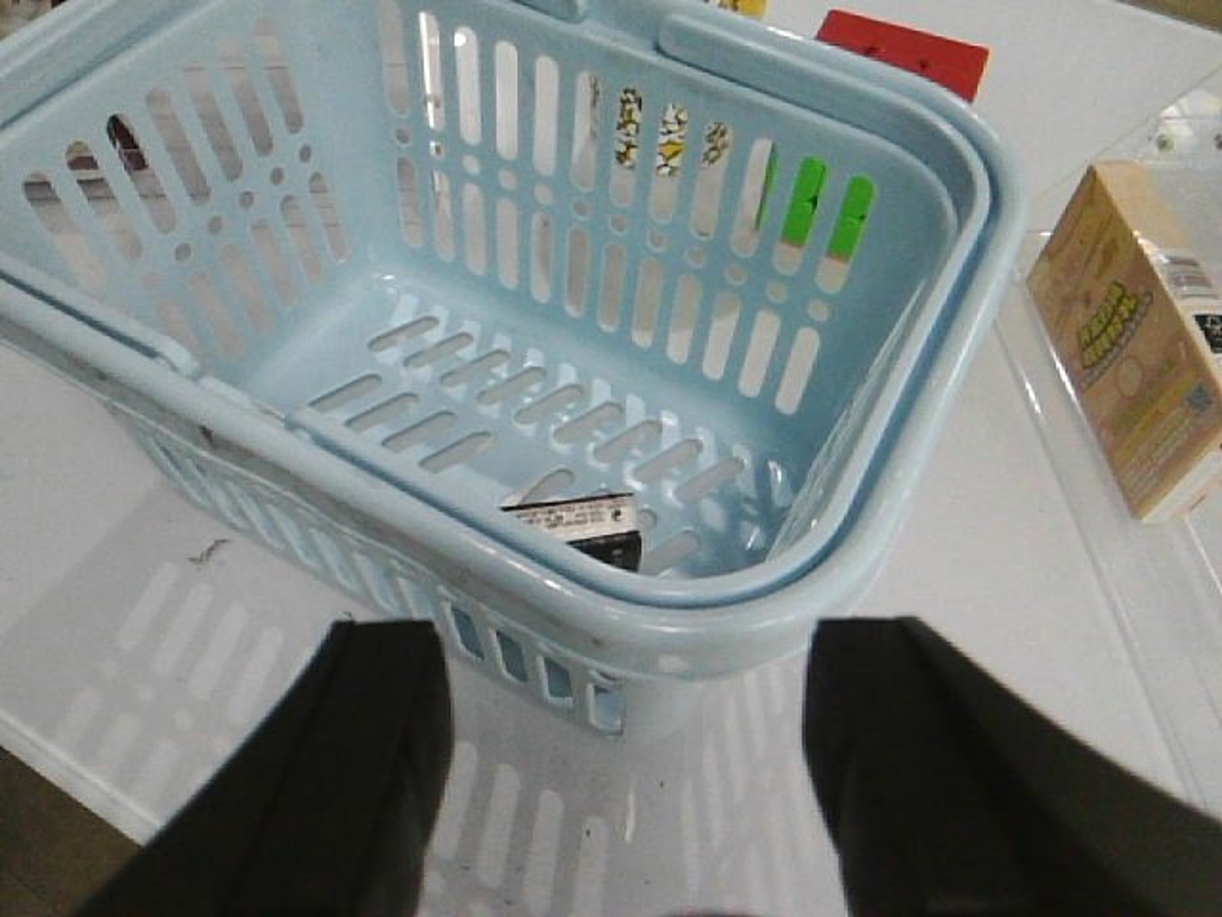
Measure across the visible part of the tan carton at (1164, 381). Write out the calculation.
Real size ≈ 16.0 cm
Opposite edges: (1075, 193), (1215, 488)
Size in pixels = √((1215 − 1075)² + (488 − 193)²) = 327 px
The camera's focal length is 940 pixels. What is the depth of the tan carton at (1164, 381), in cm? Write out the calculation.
Distance from the camera = focal length × real size / size in pixels = 940 × 16.0 / 327 = 46.0 cm
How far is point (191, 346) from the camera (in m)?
0.41
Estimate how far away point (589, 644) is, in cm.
20.9
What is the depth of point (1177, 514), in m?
0.43
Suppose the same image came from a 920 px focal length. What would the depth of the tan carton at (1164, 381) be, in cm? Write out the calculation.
Distance from the camera = focal length × real size / size in pixels = 920 × 16.0 / 327 = 45.0 cm
